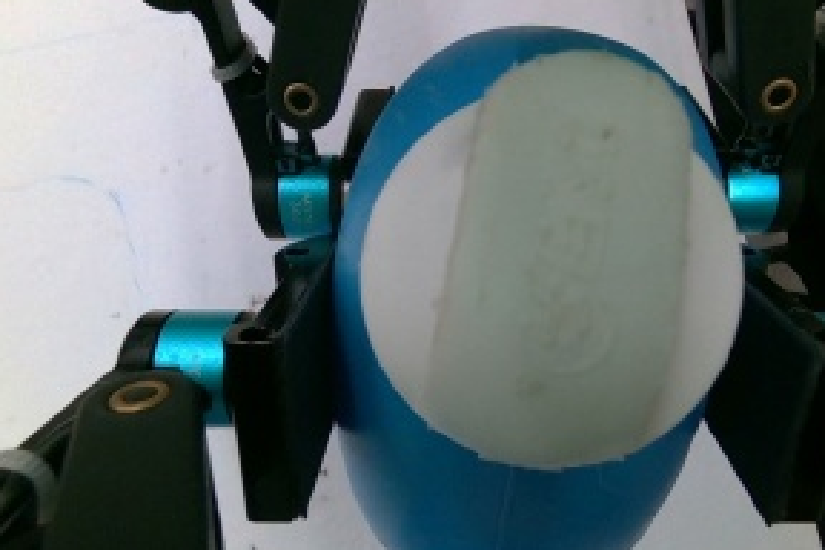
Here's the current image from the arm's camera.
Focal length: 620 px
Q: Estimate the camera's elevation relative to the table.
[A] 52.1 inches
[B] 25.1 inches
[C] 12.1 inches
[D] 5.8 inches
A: C
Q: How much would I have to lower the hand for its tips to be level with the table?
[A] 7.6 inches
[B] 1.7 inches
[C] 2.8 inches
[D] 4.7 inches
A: A
